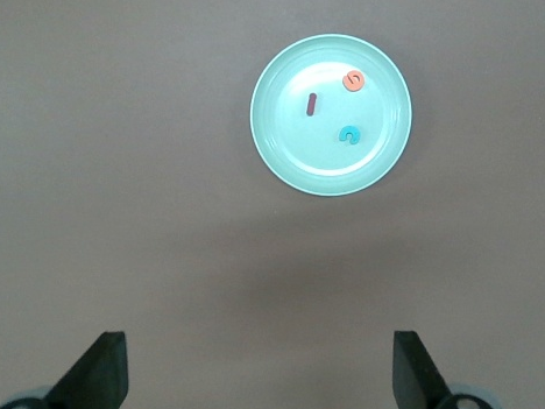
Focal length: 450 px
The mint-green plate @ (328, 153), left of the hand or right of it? Right.
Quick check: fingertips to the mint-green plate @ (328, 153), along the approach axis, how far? Around 41.8cm.
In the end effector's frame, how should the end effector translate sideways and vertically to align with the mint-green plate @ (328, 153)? 5.9cm right, 4.8cm up.
